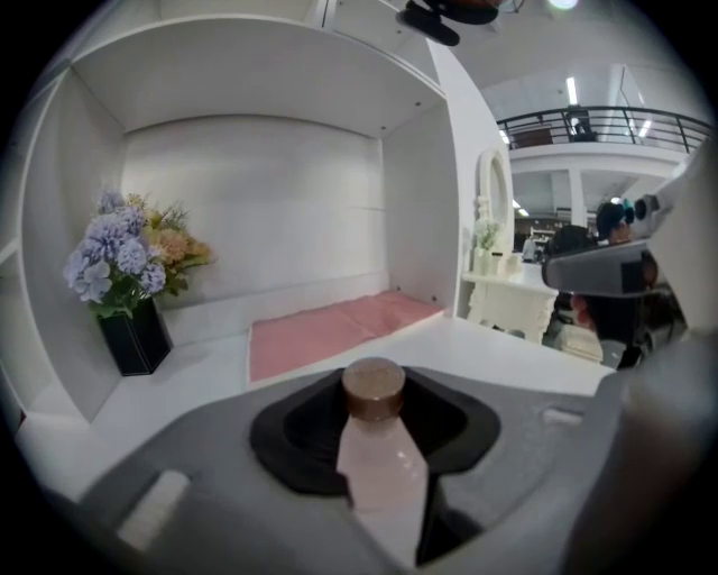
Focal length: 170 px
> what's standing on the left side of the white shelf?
a black vase of flowers
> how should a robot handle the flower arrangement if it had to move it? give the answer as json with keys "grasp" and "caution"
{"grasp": "hold the black vase around its sides", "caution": "keep it upright and don't squeeze or snag the flowers"}
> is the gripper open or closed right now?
closed around something
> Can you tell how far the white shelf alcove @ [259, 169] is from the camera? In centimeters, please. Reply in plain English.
Estimated at 28.9 centimeters.
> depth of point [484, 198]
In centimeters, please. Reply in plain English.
About 75.5 centimeters from the camera.
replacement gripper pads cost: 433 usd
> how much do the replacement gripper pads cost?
433 usd
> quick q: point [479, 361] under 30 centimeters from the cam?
yes
